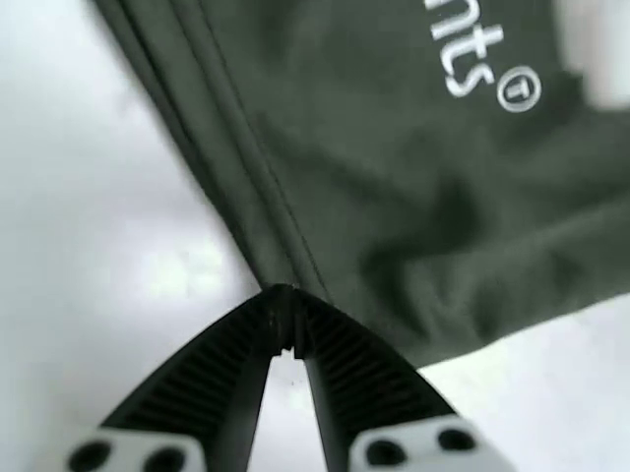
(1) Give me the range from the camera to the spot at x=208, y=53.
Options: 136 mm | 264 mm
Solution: 136 mm
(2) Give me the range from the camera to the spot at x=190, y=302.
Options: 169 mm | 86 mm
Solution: 169 mm
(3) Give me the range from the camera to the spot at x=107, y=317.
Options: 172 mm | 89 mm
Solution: 172 mm
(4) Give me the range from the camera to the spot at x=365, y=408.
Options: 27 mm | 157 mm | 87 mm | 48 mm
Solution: 87 mm
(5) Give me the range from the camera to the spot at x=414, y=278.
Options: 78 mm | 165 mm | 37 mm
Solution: 165 mm
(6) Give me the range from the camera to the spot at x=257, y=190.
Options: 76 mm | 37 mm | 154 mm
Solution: 154 mm
